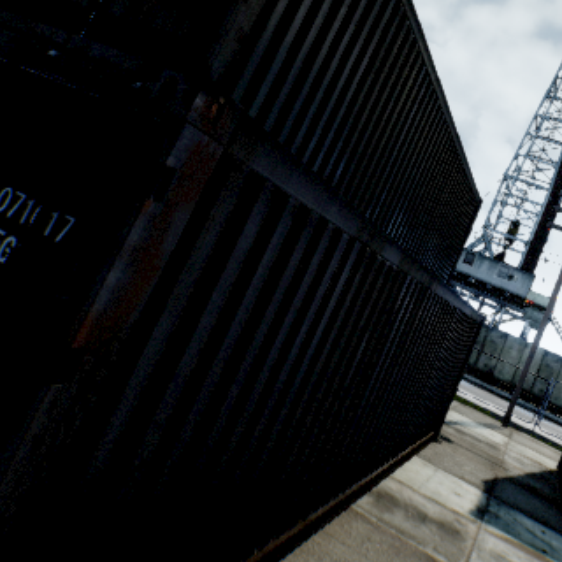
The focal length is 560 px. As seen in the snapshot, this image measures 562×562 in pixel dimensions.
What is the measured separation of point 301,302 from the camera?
3808 millimetres

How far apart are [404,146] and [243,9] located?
15.2ft

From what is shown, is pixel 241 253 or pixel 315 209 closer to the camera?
pixel 241 253

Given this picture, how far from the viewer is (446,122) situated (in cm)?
953

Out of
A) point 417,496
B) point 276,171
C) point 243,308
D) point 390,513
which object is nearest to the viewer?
point 276,171

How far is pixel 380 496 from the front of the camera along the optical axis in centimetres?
806

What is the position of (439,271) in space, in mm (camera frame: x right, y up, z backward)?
(3975, 245, -13736)

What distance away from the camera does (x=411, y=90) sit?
7650 millimetres

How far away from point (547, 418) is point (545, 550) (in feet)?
81.7

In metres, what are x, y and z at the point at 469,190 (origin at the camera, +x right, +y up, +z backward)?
(4.65, 2.24, -13.24)

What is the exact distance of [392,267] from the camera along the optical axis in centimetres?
519

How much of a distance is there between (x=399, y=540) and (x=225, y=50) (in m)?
5.75

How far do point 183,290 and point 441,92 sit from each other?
7.45 metres

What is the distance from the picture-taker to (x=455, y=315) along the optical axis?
9294 mm

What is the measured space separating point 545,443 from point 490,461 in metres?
8.15

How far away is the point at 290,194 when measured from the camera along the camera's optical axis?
3032mm

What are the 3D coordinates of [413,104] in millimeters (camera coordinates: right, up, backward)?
(1942, 2629, -7921)

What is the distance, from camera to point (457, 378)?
1285 centimetres

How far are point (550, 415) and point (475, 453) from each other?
21.9 m

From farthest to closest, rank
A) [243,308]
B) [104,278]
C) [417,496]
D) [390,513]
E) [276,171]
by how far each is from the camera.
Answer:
1. [417,496]
2. [390,513]
3. [243,308]
4. [276,171]
5. [104,278]

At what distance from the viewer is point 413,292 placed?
6.26 m

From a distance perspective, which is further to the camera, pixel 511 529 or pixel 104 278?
pixel 511 529
